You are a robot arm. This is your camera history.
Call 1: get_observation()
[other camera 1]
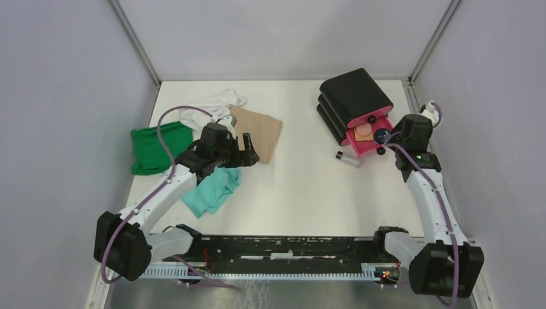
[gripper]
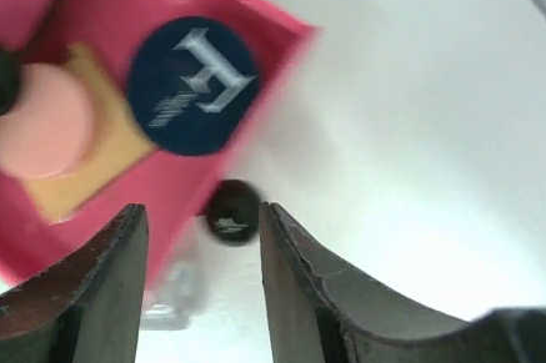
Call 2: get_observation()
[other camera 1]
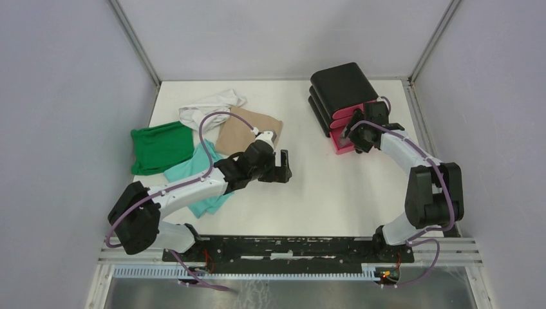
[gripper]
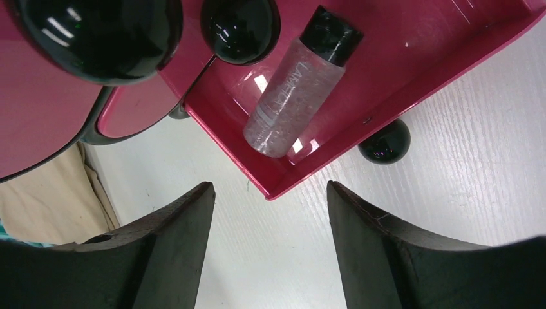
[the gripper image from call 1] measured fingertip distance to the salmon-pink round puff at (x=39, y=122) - 12.6 centimetres
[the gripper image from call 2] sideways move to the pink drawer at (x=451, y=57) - 10.1 centimetres right
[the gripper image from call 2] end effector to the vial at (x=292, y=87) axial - 3.2 centimetres
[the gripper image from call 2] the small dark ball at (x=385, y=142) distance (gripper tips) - 7.5 centimetres
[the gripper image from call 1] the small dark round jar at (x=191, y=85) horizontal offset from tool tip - 0.5 centimetres left
